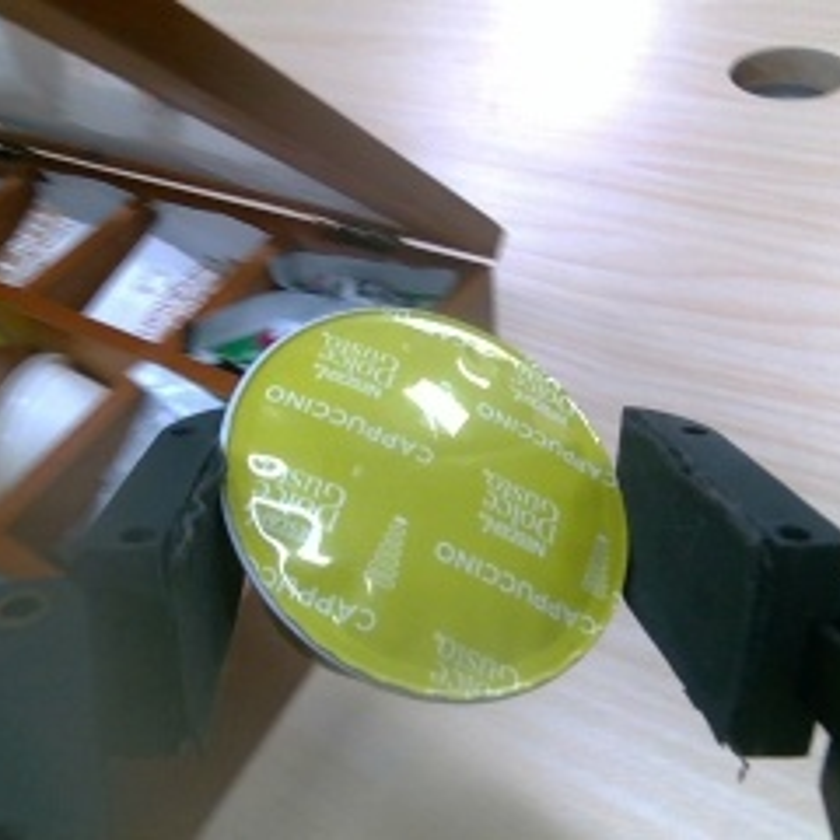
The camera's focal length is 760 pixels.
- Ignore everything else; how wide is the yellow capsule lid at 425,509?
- 4.7cm
